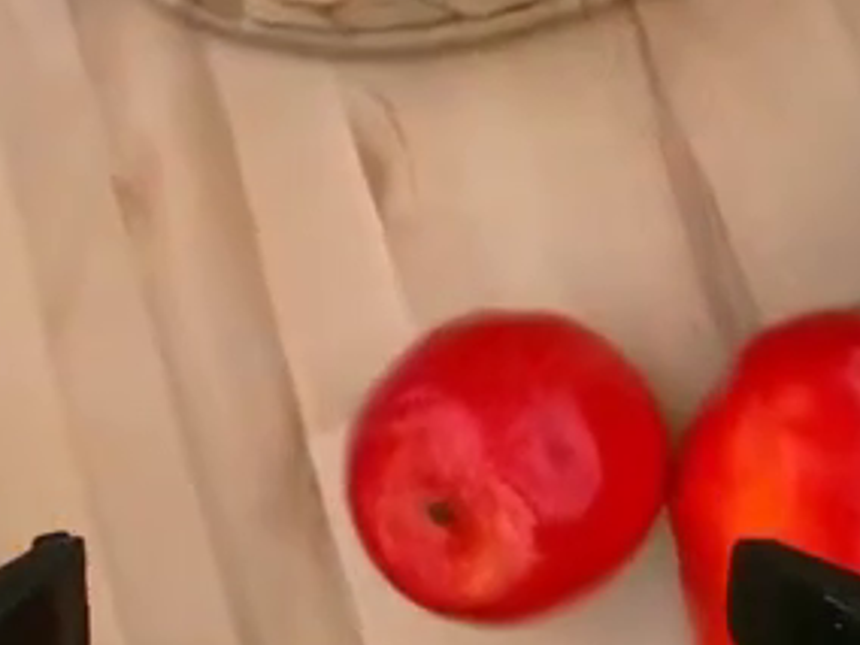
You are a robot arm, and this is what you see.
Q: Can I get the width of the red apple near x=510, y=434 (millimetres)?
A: 76 millimeters or so.
